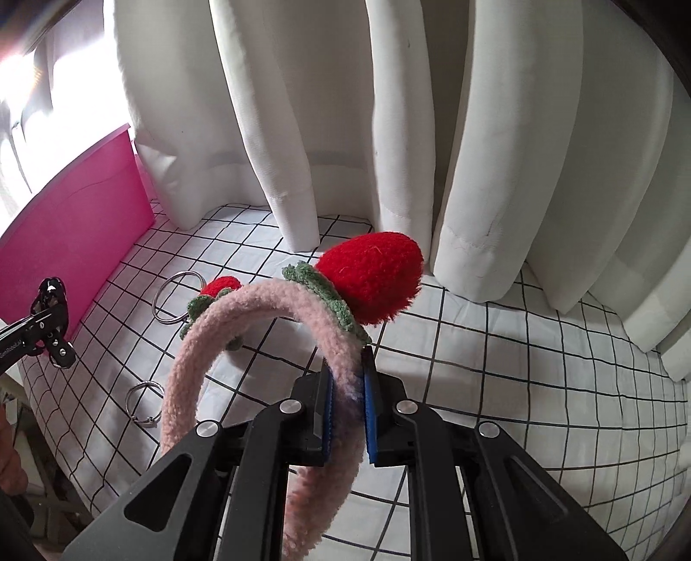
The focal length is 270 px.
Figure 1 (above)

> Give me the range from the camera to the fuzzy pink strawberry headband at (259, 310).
13 cm
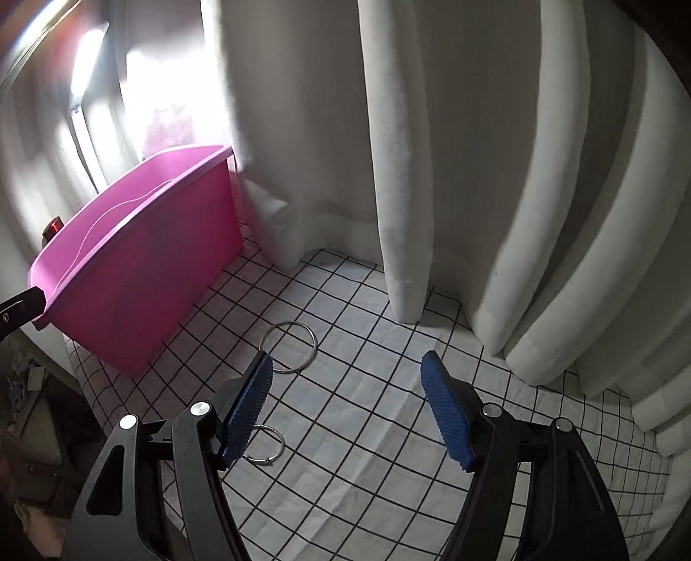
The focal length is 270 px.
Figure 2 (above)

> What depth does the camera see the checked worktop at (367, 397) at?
27 cm
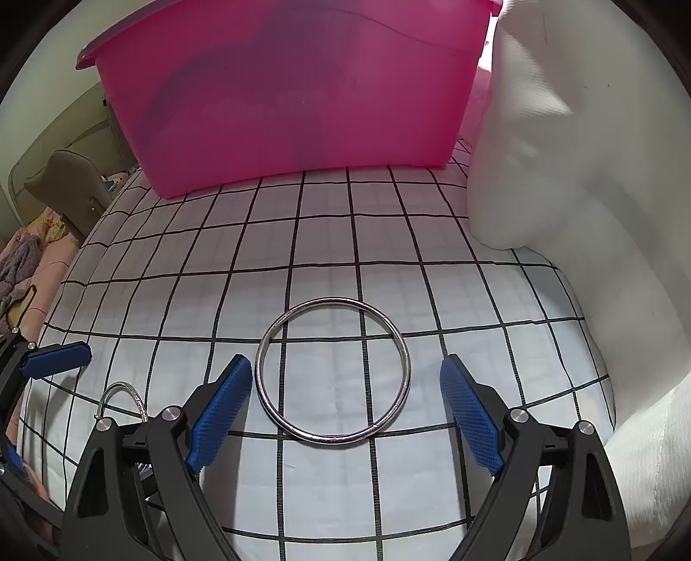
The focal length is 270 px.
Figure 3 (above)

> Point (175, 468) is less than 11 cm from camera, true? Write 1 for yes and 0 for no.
1
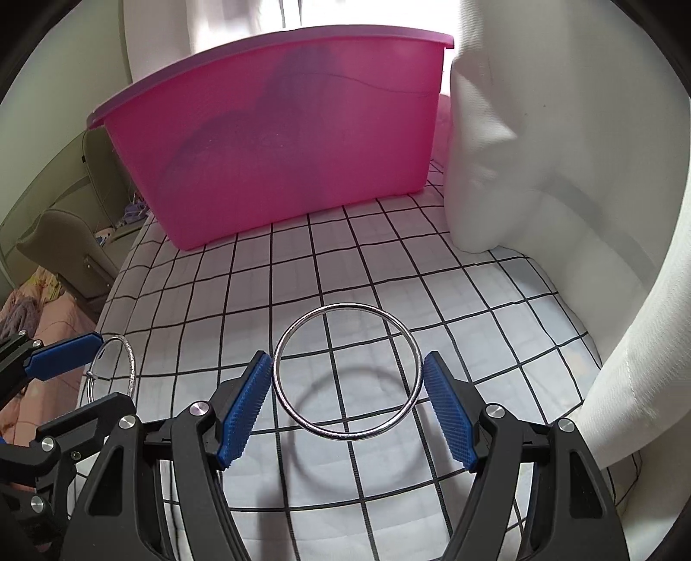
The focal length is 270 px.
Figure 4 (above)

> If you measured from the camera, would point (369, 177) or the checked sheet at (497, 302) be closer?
the checked sheet at (497, 302)
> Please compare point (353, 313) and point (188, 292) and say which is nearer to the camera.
point (353, 313)
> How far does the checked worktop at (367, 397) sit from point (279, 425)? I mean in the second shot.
10 cm
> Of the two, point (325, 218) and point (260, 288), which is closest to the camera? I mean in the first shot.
point (260, 288)
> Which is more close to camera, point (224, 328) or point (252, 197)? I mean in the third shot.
point (224, 328)
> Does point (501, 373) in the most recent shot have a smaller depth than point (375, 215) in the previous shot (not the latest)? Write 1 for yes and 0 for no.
1
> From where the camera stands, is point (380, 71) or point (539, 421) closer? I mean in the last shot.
point (539, 421)
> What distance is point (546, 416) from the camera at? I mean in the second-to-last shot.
10 cm
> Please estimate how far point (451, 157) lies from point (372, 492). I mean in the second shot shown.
34 cm
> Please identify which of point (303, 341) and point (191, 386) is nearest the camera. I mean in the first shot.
point (191, 386)
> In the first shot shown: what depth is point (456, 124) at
15 cm
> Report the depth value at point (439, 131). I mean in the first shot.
18 cm
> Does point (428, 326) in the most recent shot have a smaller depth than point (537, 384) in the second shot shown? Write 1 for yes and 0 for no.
1
